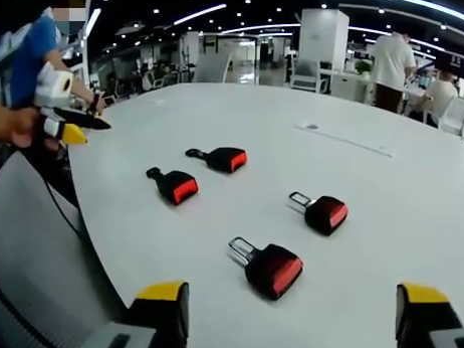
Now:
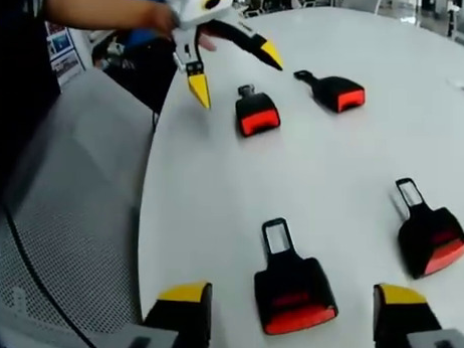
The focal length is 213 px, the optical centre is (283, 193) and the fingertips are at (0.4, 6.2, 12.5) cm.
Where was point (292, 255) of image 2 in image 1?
[257, 250]
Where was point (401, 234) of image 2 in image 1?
[306, 218]
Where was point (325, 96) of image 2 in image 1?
[218, 163]
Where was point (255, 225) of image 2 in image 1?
[218, 251]
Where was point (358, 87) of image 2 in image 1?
[240, 150]
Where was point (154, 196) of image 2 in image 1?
[115, 256]
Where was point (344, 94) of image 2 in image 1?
[234, 158]
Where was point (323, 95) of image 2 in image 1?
[216, 163]
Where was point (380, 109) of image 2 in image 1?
[259, 161]
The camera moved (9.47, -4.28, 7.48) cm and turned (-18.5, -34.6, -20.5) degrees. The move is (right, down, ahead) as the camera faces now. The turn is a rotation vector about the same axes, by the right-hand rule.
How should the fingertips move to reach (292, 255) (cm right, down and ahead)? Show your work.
Same point in image 1: (257, 250)
Lens distortion: small
Corrected for the turn = (257, 250) rotated by (18.5, 34.6, 20.5) degrees = (384, 193)
Parallax in x = 384 - 292 = 92 px
Pixels from centre = 384 - 283 = 101 px
Depth = (focal length * move right - pixels from centre * move ahead) / parallax = (213 * 9.47 - 101 * 7.48) / 92 = (2017.11 - 755.48) / 92 = 1261.63 / 92 = 13.7 cm
Right of the camera: about 0.6 cm
Down from the camera: about 4.2 cm
Offset = (right, down, depth) - fingertips = (0.6, 4.2, 13.7) - (0.4, 6.2, 12.5) = (0.2, -2.0, 1.2) cm
Between the fingers? no
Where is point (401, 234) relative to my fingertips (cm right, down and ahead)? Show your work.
Same point in image 1: (306, 218)
Lens distortion: too large to triangulate
Depth by eye: about 14.6 cm
Right of the camera: about 9.2 cm
Down from the camera: about 3.3 cm
Offset = (right, down, depth) - fingertips = (9.2, 3.3, 14.6) - (0.4, 6.2, 12.5) = (8.8, -2.9, 2.1) cm
Between the fingers? no
